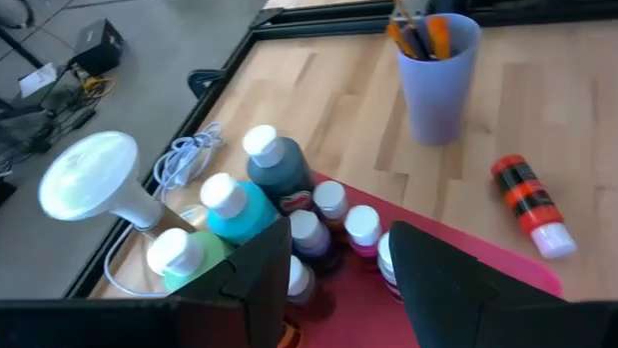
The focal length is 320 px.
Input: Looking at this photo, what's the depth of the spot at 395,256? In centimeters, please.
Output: 10 cm.
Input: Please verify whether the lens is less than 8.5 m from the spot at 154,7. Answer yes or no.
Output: Yes.
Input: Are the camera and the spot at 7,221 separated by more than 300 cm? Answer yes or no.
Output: No.
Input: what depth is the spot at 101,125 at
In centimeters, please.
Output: 239 cm.
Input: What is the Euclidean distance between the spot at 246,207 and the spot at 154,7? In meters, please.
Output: 4.01 m.
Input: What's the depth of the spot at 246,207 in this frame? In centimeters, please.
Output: 24 cm.
